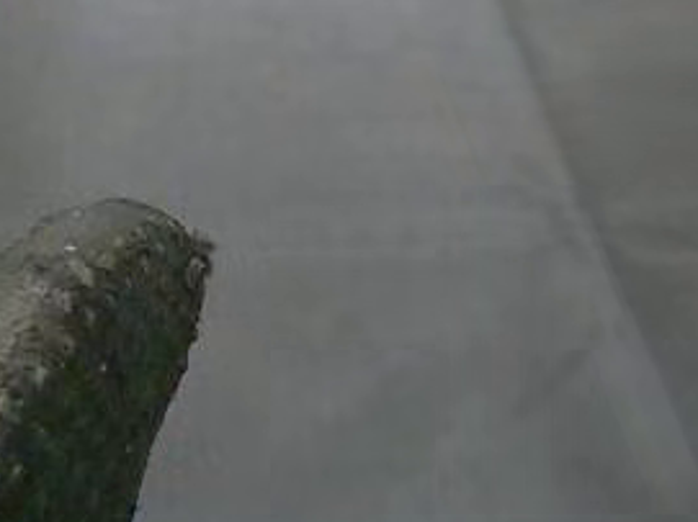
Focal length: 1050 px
In this image, the depth of the spot at (x=336, y=199) is roughly 0.22 m.
The spot at (x=238, y=86) appears at a camera distance of 0.25 m.
Measured from the camera, the spot at (x=588, y=438) is 0.18 m away.
The camera sees the spot at (x=583, y=345) at a depth of 0.19 m.
From where the picture was taken, the spot at (x=619, y=63) is about 0.26 m away.
Measured from the camera, the spot at (x=382, y=65) is 0.26 m away.
Measured from the camera, the spot at (x=480, y=88) is 0.25 m away.
